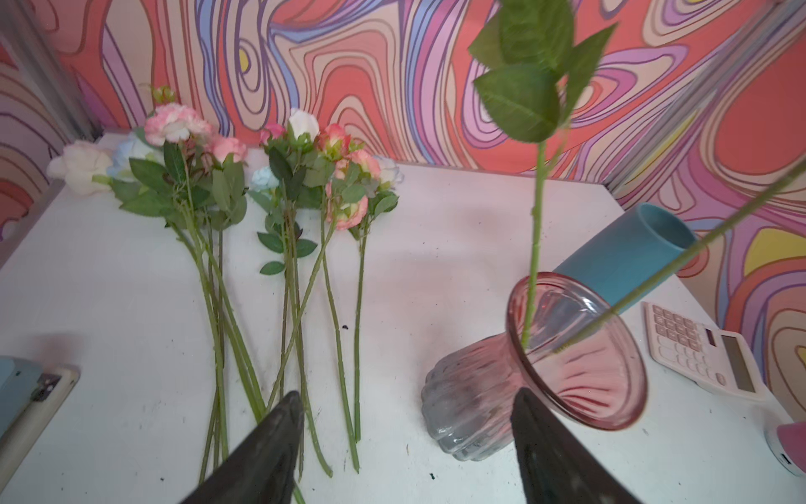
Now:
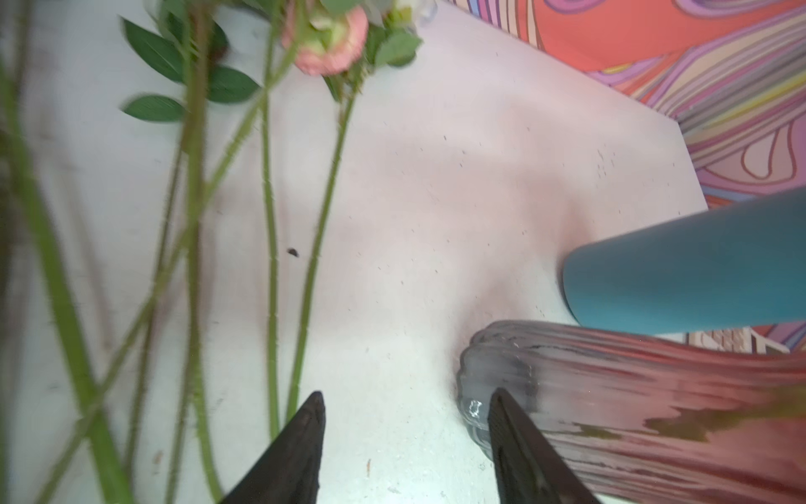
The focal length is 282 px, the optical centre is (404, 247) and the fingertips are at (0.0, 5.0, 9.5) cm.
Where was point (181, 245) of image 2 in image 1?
[292, 332]
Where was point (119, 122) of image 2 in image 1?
[257, 278]
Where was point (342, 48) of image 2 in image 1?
[356, 214]
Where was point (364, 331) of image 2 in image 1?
[392, 365]
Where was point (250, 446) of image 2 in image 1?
[338, 439]
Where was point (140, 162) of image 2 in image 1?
[267, 295]
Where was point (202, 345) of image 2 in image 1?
[306, 383]
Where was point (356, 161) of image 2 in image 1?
[373, 270]
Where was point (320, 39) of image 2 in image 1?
[345, 213]
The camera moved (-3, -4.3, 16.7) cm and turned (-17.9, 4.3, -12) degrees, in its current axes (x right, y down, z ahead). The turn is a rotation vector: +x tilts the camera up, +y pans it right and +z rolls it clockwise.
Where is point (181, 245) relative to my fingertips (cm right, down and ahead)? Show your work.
Same point in image 1: (292, 332)
Lens distortion: small
Without the rotation = (292, 332) rotated by (17.9, -4.3, 12) degrees = (264, 216)
Parallax in x = 264 - 181 = 83 px
Pixels from centre = 264 - 404 = -140 px
Depth = (focal length * move right - pixels from centre * move ahead) / parallax = (282 * (-3) - (-140) * 16.7) / 83 = (-846 - (-2338)) / 83 = 1492 / 83 = 18.0 cm
Right of the camera = (x - centre x) * depth / focal length = (181 - 404) * 18.0 / 282 = -14.2 cm
Down from the camera = (y - centre y) * depth / focal length = (245 - 247) * 18.0 / 282 = -0.1 cm
From the fingertips = (right, down, depth) - fingertips = (-14.2, -0.1, 18.0) - (0.0, 5.0, 9.5) = (-14.2, -5.1, 8.5) cm
Between the fingers? no
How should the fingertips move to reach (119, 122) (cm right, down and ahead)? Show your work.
Same point in image 1: (257, 278)
Lens distortion: small
Without the rotation = (257, 278) rotated by (17.9, -4.3, 12) degrees = (230, 152)
Parallax in x = 230 - 119 = 111 px
Pixels from centre = 230 - 404 = -174 px
Depth = (focal length * move right - pixels from centre * move ahead) / parallax = (282 * (-3) - (-174) * 16.7) / 111 = (-846 - (-2905.8)) / 111 = 2059.8 / 111 = 18.6 cm
Right of the camera: about -18.9 cm
Down from the camera: about -7.8 cm
From the fingertips = (right, down, depth) - fingertips = (-18.9, -7.8, 18.6) - (0.0, 5.0, 9.5) = (-18.9, -12.8, 9.1) cm
Between the fingers? no
